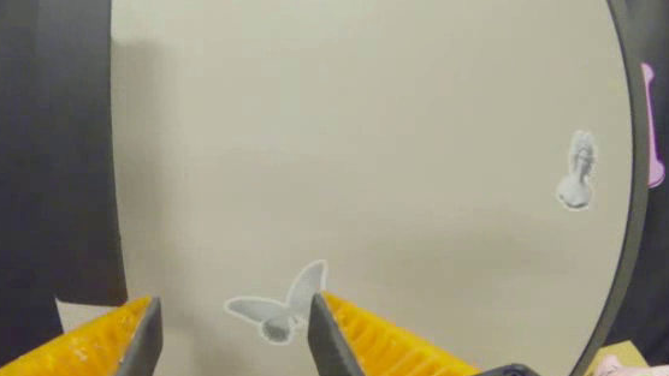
- Give me the range from the camera to the spot at pixel (83, 370). In centimetres, please.
- roughly 8.4cm
- Let me check the distance from the spot at pixel (83, 370) to the spot at pixel (11, 72). In centimetres, please.
- roughly 97.1cm
- Give the depth of the spot at pixel (1, 139) relative to the camera. In centimetres, please.
- roughly 66.5cm
- Quick one: depth of the spot at pixel (11, 72) (centimetres)?
- roughly 65.1cm
- What's the distance to the spot at pixel (332, 328) from the camera position (centimetres)?
- roughly 13.6cm
- What distance separates the spot at pixel (17, 57) from the camera (centimetres)?
- roughly 65.1cm
- How far does the spot at pixel (41, 296) lie from the point of view of this shot (centimetres)?
- roughly 69.4cm
- Find the distance between the spot at pixel (5, 54) and the camera. In centimetres, please.
- roughly 63.7cm
